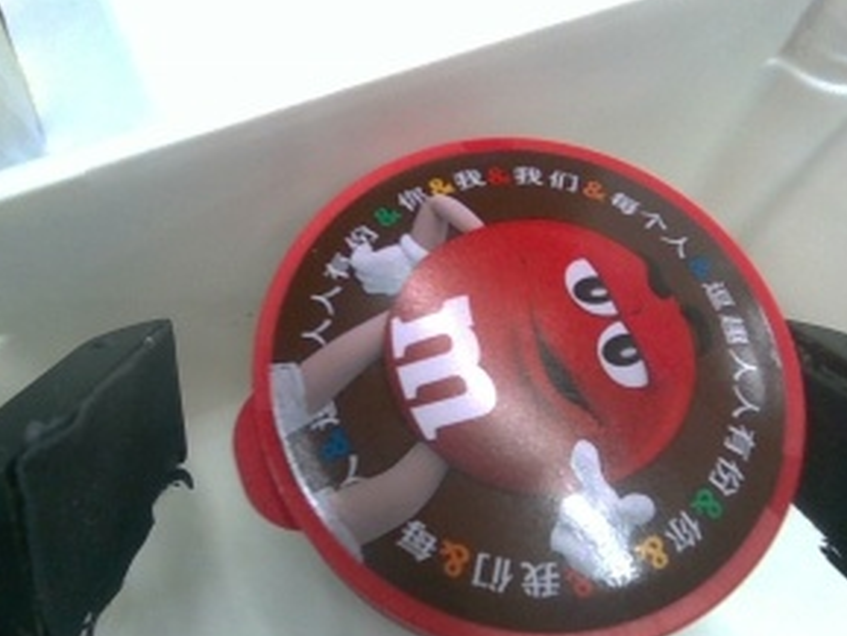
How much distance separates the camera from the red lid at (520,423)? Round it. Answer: 7 cm.
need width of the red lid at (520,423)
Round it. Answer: Best guess: 6 cm.
